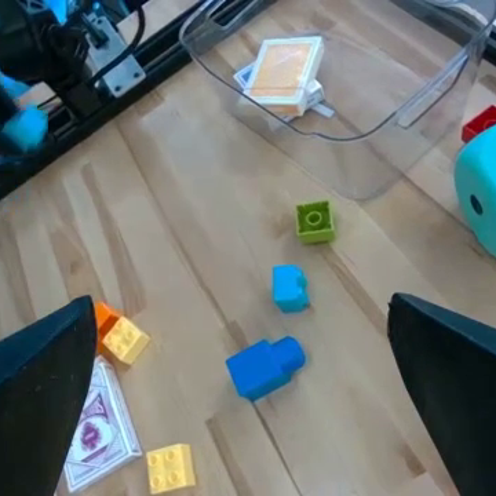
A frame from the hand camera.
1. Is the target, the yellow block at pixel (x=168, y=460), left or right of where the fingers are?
With the gripper as reference, the yellow block at pixel (x=168, y=460) sits to the left.
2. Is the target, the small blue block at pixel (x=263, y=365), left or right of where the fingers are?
With the gripper as reference, the small blue block at pixel (x=263, y=365) sits to the right.
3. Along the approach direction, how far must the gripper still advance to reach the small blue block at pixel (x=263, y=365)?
Only counting the approach direction, the small blue block at pixel (x=263, y=365) is forward of the fingertip plane by 19.8 cm.
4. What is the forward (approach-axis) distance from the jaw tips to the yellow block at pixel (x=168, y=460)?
The fingertips would come level with the yellow block at pixel (x=168, y=460) after a forward move of 17.9 cm.
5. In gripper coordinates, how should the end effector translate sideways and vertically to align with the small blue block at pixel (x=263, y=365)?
To line the gripper up with the small blue block at pixel (x=263, y=365) in its own frame, it should move 3.0 cm to the right and 15.4 cm down.
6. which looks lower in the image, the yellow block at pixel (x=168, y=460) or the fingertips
The yellow block at pixel (x=168, y=460) is lower in the image.
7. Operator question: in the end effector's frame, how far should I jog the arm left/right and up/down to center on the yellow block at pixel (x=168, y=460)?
To center the yellow block at pixel (x=168, y=460) on the tool axis, the gripper moves 4.5 cm to the left and 23.2 cm down.
